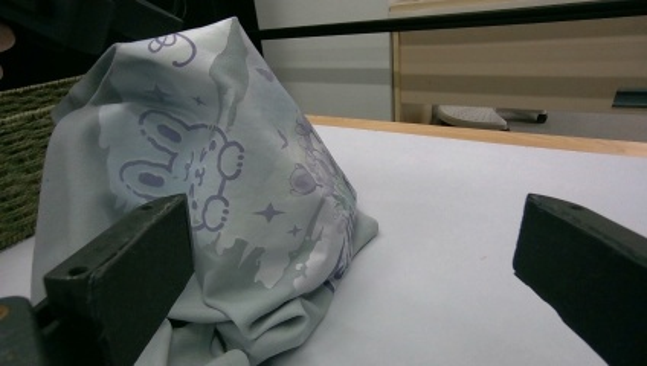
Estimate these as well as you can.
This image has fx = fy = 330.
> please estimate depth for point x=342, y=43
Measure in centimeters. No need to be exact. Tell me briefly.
Measured from the camera, point x=342, y=43 is 159 centimeters away.
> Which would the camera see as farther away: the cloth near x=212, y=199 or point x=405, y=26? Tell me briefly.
Of the cloth near x=212, y=199 and point x=405, y=26, the more distant from the viewpoint is point x=405, y=26.
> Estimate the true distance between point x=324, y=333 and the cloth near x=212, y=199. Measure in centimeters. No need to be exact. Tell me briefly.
Point x=324, y=333 and the cloth near x=212, y=199 sit about 11 centimeters from each other.
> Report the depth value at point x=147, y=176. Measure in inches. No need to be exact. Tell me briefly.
The z-distance from the camera to point x=147, y=176 is 7 inches.
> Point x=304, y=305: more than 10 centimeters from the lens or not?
Yep
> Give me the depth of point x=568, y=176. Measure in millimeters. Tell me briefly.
In this image, the depth of point x=568, y=176 is roughly 336 millimeters.
